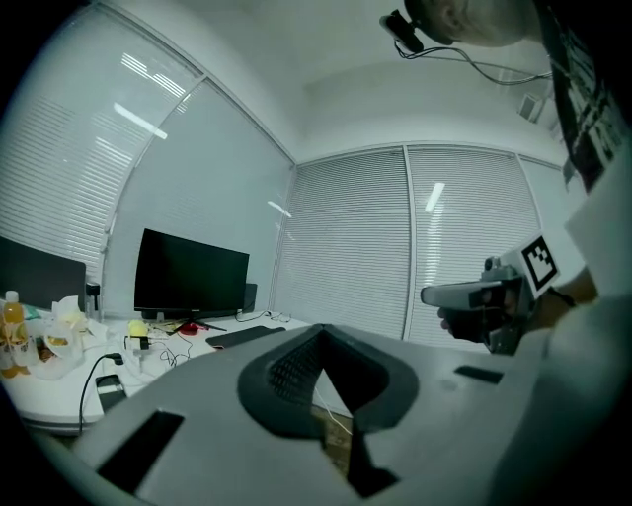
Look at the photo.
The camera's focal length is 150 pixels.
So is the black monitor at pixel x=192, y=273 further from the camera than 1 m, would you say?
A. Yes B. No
B.
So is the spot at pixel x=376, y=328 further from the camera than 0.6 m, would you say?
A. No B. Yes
B.
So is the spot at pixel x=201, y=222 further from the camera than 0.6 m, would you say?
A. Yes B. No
A.
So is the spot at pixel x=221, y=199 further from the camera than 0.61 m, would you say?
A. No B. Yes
B.
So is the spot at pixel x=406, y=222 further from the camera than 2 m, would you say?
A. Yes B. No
B.
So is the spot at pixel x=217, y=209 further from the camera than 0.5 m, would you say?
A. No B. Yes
B.
